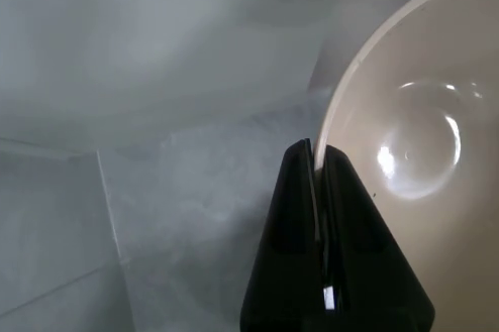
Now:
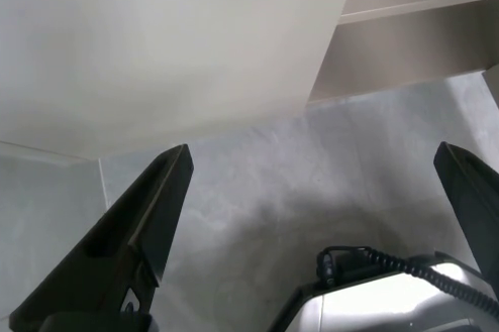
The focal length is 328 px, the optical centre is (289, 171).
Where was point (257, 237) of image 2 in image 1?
[259, 228]
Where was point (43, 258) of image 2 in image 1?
[43, 254]
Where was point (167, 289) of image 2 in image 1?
[171, 280]
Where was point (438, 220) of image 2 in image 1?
hidden
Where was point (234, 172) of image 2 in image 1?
[235, 162]
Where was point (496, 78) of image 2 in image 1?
out of view
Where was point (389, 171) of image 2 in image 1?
hidden
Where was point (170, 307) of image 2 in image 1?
[174, 298]
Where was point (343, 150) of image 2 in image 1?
hidden
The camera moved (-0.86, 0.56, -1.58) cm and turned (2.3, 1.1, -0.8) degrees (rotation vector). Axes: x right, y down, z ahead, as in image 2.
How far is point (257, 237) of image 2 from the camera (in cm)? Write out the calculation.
In image 1: (259, 228)
Lens distortion: small
With the camera's turn undone = (259, 228) rotated by (-2.3, -1.1, 0.8) degrees = (251, 241)
Disparity in x = 251 − 257 = -6 px, too small to triangulate
Depth ≈ 68.5 cm
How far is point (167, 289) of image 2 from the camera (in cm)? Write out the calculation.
In image 1: (171, 280)
Lens distortion: small
With the camera's turn undone = (171, 280) rotated by (-2.3, -1.1, 0.8) degrees = (160, 294)
Disparity in x = 160 − 167 = -7 px, too small to triangulate
Depth ≈ 66.4 cm
